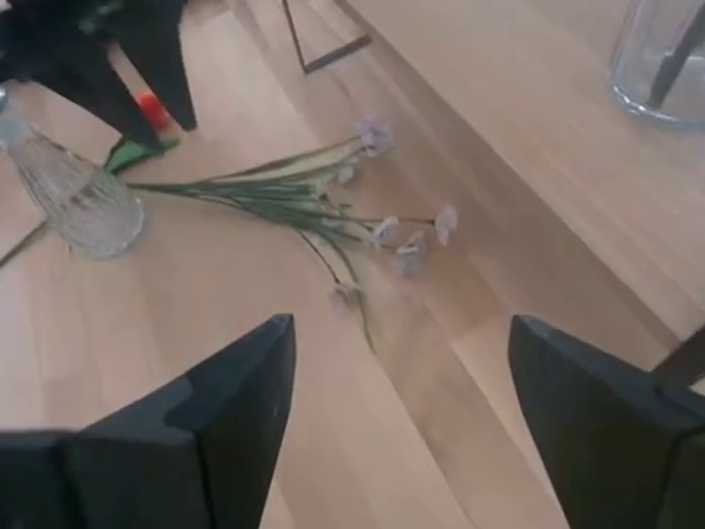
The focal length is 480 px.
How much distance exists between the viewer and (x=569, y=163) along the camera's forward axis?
0.658 feet

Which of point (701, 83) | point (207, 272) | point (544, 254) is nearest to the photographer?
point (701, 83)

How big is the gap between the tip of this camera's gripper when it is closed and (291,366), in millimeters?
24

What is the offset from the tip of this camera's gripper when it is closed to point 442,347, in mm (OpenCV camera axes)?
(52, 38, 213)

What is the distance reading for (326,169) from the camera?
0.415 m

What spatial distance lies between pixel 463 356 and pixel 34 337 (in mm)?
339

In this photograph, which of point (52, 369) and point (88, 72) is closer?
point (88, 72)

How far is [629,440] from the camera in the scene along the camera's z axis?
0.065 m

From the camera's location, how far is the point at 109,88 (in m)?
0.264

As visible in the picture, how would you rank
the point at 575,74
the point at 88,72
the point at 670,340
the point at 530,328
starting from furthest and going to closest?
the point at 88,72, the point at 575,74, the point at 670,340, the point at 530,328

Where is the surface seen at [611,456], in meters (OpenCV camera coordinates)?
(0.038, 0.028, 0.068)

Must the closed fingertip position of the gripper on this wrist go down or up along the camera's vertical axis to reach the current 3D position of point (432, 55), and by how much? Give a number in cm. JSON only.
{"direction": "up", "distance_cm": 12.8}

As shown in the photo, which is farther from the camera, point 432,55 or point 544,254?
point 544,254

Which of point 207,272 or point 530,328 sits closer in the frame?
point 530,328

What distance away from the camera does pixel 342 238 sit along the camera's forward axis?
0.378 m

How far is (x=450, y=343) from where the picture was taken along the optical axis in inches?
12.74

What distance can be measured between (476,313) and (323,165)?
0.612 ft

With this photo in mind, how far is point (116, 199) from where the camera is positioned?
1.281 feet

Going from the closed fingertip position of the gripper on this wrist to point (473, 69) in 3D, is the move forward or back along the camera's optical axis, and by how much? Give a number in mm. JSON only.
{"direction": "forward", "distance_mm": 127}

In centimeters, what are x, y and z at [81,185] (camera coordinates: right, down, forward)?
(-21.0, -6.1, 36.4)

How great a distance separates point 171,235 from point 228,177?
7.3cm

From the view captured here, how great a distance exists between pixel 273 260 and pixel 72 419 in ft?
0.610

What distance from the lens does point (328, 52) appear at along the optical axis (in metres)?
0.489

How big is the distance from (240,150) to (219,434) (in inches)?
16.07

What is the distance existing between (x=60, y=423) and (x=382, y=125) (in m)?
0.352

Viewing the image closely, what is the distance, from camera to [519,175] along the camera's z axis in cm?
20.3

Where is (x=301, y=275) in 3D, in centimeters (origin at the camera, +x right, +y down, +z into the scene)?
(-3.9, 0.8, 36.8)
